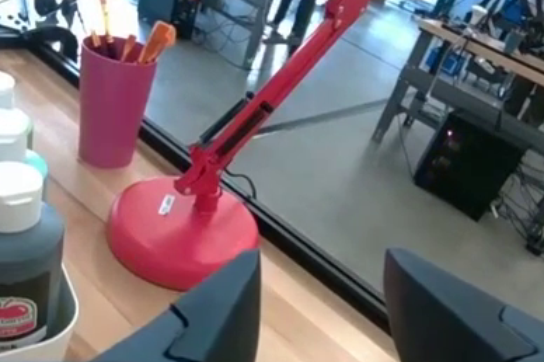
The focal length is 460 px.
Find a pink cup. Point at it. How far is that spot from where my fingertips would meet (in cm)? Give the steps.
Where the fingertips would meet: pixel (333, 271), depth: about 10.9 cm
Pink cup: pixel (115, 83), depth: about 45.9 cm
Ahead = object depth - fingertip depth = 45.9 - 10.9 = 35.0 cm
Right of the fingertips: about -18.6 cm
Down from the fingertips: about -12.9 cm
Total distance = sqrt(ahead^2 + right^2 + down^2) = sqrt(35.0^2 + (-18.6)^2 + (-12.9)^2) = 41.7 cm
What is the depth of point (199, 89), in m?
2.913
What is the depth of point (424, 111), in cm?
315.2
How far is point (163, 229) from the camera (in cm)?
42.1
